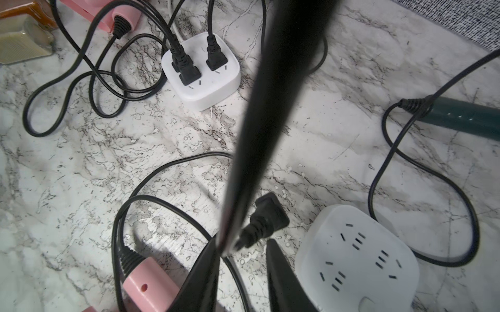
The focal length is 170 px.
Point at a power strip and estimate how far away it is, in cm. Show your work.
Location: (217, 83)
Edges: (184, 40), (221, 100)
Apparent span = sqrt((221 - 184)**2 + (100 - 40)**2) = 70 px
Real span ~ 10.3 cm
Depth = focal length * real span / apparent span = 170 * 10.3 / 70 = 25.0 cm
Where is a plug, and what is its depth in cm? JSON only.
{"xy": [217, 59], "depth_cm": 24.1}
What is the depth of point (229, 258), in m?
0.207
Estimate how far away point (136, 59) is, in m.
0.297
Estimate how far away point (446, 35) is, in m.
0.293
